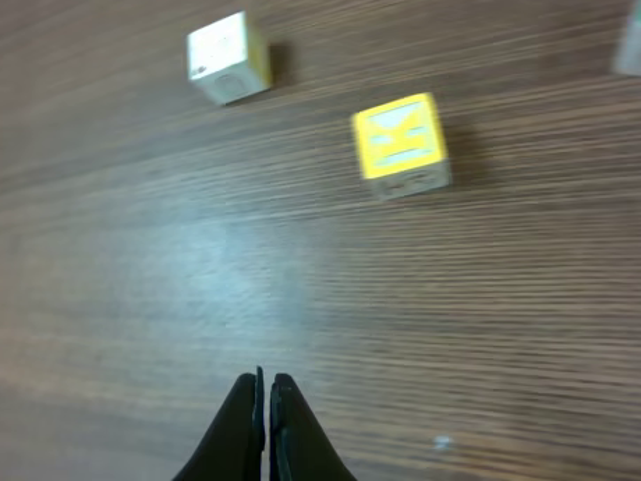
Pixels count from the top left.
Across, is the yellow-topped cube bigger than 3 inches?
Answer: No.
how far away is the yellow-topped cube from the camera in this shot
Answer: 6.9 inches.
